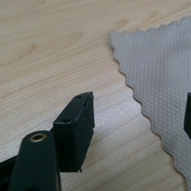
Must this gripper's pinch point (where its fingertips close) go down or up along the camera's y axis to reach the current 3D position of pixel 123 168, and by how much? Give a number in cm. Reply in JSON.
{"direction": "down", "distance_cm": 3.7}

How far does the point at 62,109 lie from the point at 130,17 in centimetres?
12.1

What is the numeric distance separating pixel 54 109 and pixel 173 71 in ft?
0.33

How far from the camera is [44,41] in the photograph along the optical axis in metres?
0.17

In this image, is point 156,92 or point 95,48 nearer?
point 156,92

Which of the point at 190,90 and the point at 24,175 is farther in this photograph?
the point at 190,90

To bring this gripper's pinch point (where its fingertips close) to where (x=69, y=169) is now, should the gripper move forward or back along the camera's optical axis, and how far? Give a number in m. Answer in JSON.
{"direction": "back", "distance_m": 0.036}

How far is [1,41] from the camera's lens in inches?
6.62

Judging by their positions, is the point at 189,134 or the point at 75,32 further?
the point at 75,32

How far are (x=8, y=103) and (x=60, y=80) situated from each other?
0.04m

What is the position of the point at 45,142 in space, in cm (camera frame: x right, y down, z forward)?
(-1.8, 1.7, 6.7)

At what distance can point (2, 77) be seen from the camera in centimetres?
14.6

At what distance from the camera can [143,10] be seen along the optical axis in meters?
0.18

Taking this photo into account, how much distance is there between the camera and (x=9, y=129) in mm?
123

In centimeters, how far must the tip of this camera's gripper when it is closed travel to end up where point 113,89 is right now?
2.9

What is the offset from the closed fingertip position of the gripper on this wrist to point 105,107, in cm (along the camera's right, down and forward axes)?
(-2.0, 0.1, 1.6)

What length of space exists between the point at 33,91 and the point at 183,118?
11.2cm

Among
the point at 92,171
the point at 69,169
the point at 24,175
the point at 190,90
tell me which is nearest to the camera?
the point at 24,175

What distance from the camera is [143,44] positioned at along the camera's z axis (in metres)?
0.16

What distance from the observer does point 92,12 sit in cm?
18.5

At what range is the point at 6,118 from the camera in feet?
0.42

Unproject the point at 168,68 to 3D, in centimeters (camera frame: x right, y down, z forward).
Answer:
(6.2, -2.3, 13.9)

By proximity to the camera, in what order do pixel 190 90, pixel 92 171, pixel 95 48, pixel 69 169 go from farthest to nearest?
1. pixel 95 48
2. pixel 190 90
3. pixel 92 171
4. pixel 69 169

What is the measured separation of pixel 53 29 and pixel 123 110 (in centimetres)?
10.7

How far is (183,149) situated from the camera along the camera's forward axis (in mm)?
105

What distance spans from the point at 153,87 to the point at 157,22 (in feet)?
0.27

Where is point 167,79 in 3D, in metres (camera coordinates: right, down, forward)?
(0.058, -0.013, 0.133)
